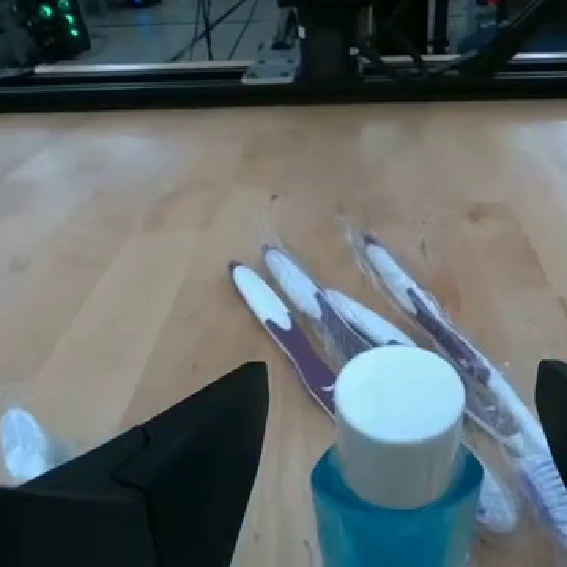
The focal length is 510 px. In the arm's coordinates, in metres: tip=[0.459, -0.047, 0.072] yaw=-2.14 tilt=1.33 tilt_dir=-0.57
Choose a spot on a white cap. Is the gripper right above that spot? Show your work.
White cap: at (396, 449)
Spot straight below the gripper: (392, 562)
Gap right in the image: about -0.003 m
Gap up in the image: about -0.027 m (measured in the arm's xy plane; from this camera angle, the point appears above the landing spot)
Image right, in the arm's axes = (cos(yaw), sin(yaw)) = (cos(-2.14), sin(-2.14)) = (-0.539, -0.842)
Image up, in the arm's axes = (-sin(yaw), cos(yaw)) = (0.842, -0.539)
Move = gap right * image right + gap up * image up = -0.003 * (-0.539, -0.842) + (-0.027) * (0.842, -0.539) = (-0.021, 0.017) m
New position = tip + move = (0.459, -0.047) + (-0.021, 0.017) = (0.438, -0.030) m
Distance to move = sqrt((-0.021)^2 + 0.017^2) = 0.027 m
Lined up (within 0.02 m)? 0.027 >= 0.02, so no
